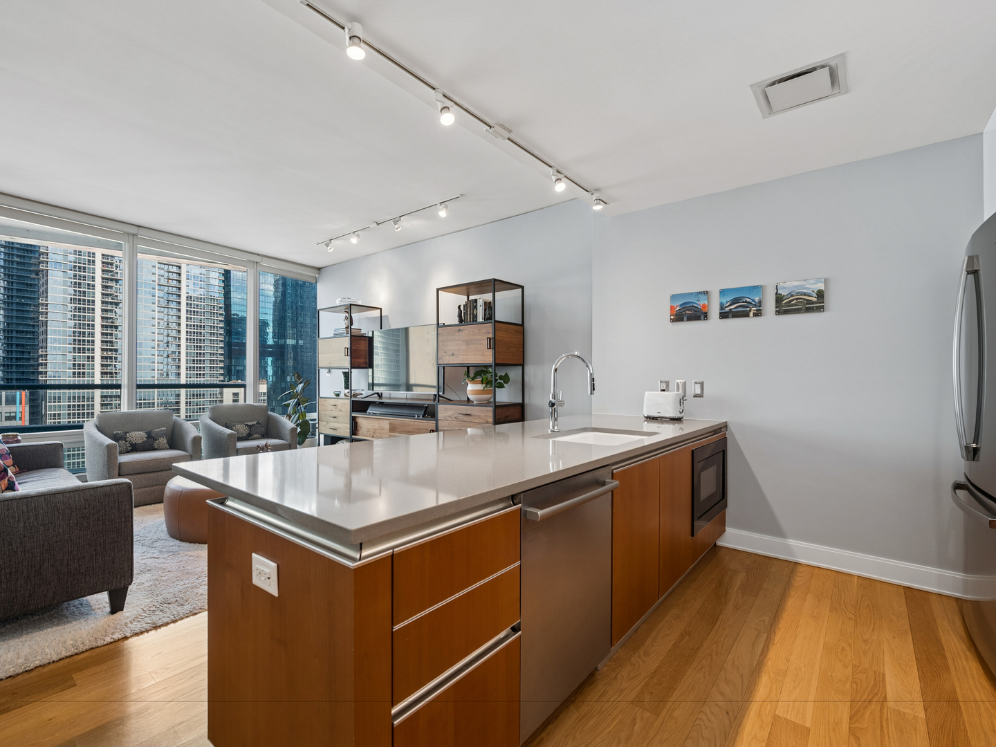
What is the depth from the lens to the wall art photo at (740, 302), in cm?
314.7
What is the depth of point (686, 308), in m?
3.347
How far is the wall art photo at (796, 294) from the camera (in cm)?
293.5
